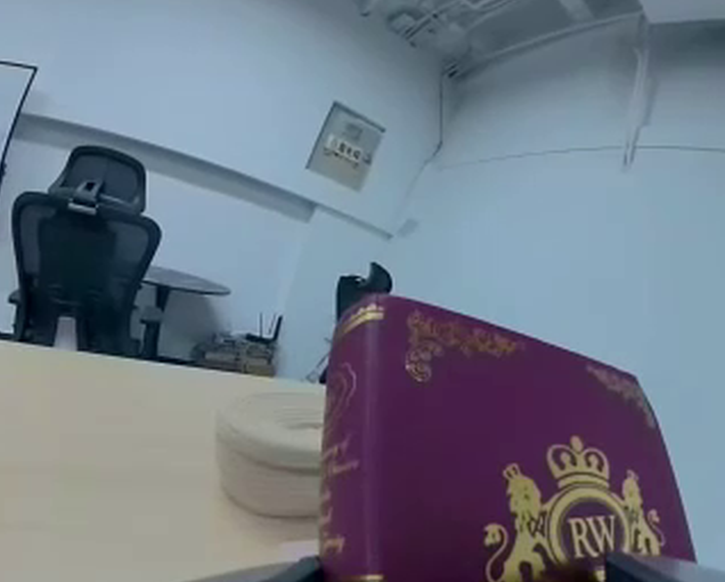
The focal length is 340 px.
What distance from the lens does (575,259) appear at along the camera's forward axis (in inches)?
57.18

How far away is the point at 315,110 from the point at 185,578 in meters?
2.799

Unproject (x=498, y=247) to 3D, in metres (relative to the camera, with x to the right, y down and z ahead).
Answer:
(0.763, -0.278, 1.923)

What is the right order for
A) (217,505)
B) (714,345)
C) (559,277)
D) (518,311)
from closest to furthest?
(217,505) < (714,345) < (559,277) < (518,311)

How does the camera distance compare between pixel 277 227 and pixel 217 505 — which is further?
pixel 277 227

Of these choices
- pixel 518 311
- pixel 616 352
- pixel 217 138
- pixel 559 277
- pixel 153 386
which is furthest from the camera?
pixel 217 138

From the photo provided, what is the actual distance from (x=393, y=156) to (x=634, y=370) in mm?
2392

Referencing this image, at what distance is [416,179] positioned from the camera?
2930 mm

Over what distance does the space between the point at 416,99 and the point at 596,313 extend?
233.6cm

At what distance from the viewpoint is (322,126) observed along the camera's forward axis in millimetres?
2595

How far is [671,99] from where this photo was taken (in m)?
1.238

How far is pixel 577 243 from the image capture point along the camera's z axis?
1.471 metres

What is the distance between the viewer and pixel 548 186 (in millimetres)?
1747

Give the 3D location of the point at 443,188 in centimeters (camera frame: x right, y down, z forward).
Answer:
(57.6, -79.1, 260.6)

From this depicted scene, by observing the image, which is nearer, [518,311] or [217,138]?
[518,311]

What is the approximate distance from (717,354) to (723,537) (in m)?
0.667

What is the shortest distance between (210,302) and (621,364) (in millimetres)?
2567

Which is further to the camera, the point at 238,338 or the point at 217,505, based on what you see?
the point at 238,338

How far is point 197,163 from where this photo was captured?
2.395 m

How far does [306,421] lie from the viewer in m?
0.393

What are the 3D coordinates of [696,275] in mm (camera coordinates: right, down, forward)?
(1229, -153, 941)

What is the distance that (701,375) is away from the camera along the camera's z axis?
2.658 feet

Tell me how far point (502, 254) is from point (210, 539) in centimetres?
191.6
